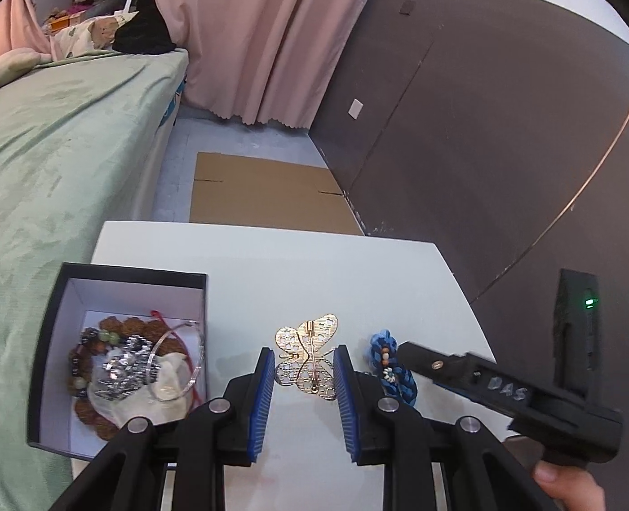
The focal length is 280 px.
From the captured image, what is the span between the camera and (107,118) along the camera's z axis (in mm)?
365

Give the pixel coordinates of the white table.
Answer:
(259, 279)

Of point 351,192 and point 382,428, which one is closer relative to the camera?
point 382,428

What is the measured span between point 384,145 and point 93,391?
1.135 m

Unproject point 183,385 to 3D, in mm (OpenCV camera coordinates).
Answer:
(-77, 75, 136)

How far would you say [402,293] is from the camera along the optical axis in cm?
30.8

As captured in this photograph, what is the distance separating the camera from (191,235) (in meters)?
0.254

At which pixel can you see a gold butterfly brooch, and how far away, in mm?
(307, 357), 128 mm

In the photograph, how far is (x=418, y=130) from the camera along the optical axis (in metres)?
0.858

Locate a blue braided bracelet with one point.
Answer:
[395,373]

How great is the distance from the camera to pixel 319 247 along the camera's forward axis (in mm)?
307

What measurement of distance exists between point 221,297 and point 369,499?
20.6 cm

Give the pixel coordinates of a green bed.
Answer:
(35, 154)

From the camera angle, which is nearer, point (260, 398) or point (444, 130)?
point (260, 398)

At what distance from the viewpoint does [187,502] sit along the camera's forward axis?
0.035 meters

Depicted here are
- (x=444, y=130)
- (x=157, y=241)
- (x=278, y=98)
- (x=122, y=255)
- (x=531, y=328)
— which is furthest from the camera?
(x=278, y=98)

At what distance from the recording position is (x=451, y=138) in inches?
28.96

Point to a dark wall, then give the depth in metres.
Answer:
(505, 131), 0.559 metres

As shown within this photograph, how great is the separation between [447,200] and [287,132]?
117.1 centimetres

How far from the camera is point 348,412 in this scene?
76 millimetres

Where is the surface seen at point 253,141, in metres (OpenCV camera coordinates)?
(-0.326, -0.629, 1.394)

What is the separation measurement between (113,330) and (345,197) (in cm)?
122.0
